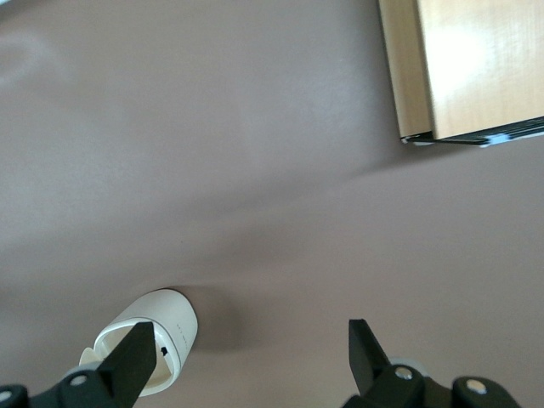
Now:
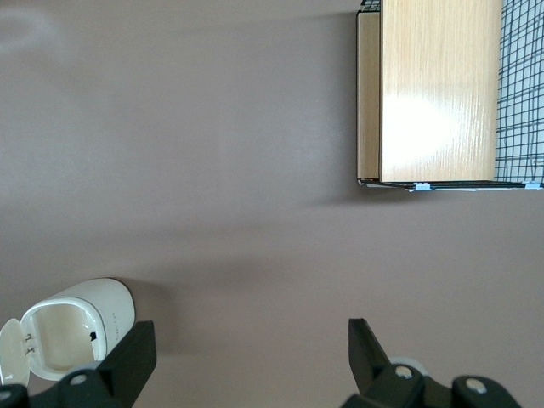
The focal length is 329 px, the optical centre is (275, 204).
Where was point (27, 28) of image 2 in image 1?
[23, 53]
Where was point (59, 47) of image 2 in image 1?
[58, 65]
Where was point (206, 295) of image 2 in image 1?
[262, 288]
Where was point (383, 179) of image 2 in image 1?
[439, 136]
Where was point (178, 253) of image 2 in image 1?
[226, 252]
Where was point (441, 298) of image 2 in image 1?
[514, 248]
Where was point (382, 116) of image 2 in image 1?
[427, 63]
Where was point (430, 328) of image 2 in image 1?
[506, 281]
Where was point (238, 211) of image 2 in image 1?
[278, 197]
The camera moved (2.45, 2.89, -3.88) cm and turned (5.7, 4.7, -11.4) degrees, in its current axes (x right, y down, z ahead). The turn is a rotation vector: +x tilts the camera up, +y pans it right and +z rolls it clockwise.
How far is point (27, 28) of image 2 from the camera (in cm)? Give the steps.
Same point in image 1: (23, 53)
Lens distortion: small
Corrected for the turn = (23, 53) rotated by (-5.7, -4.7, 11.4) degrees = (24, 33)
Disparity in y = 33 - 28 = 5 px, too small to triangulate
Depth: about 59.5 cm
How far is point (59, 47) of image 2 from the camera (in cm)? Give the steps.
Same point in image 1: (58, 65)
Lens distortion: small
Corrected for the turn = (58, 65) rotated by (-5.7, -4.7, 11.4) degrees = (58, 53)
Disparity in y = 53 - 47 = 6 px, too small to triangulate
Depth: about 59.6 cm
